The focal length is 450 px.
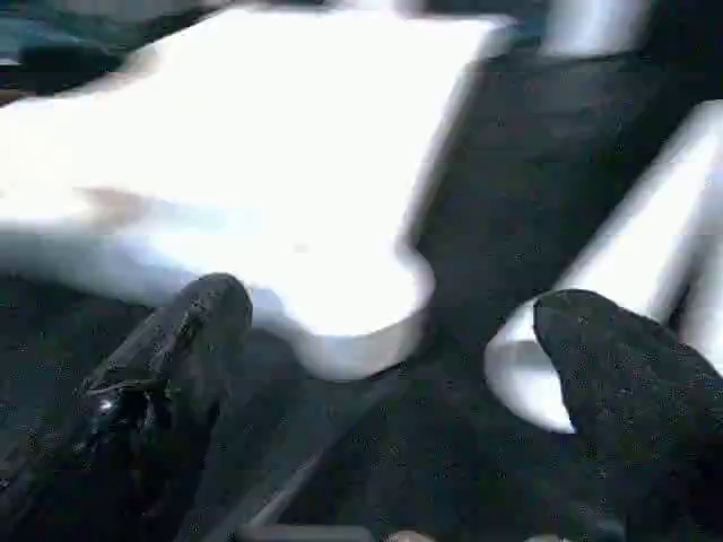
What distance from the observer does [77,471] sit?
51 millimetres

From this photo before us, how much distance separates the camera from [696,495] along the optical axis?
5.8 centimetres

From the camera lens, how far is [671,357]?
66 millimetres

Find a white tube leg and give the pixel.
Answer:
(627,282)

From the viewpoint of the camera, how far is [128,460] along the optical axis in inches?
2.31

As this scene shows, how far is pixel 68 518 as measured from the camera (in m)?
0.050

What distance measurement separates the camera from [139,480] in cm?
6.1

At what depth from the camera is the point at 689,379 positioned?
0.204 ft

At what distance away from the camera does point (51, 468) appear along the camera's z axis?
0.050 m
